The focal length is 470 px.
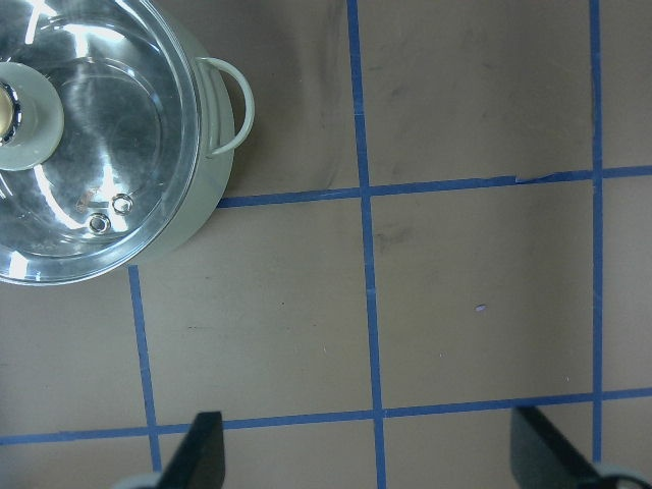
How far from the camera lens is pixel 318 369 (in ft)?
1.63

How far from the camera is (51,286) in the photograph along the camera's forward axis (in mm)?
485

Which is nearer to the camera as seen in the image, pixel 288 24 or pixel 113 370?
pixel 288 24

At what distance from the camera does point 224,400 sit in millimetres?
500

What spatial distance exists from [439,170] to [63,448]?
19.55 inches

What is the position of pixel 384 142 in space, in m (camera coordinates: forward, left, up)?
(0.469, -0.052, 0.099)

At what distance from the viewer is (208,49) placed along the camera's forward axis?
1.503 ft

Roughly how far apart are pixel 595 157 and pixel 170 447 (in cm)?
53.6

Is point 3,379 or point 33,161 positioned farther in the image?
point 3,379

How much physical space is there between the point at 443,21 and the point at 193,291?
0.37m

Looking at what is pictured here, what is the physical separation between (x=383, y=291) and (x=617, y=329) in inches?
9.84

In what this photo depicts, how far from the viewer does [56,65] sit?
36.4cm

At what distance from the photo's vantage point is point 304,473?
1.672 ft

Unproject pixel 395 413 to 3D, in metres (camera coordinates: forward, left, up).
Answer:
(0.502, -0.068, -0.183)

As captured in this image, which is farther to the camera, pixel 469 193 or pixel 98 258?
pixel 469 193

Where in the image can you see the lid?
[93,142]

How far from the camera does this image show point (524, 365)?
19.54 inches

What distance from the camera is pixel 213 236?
47.9 centimetres
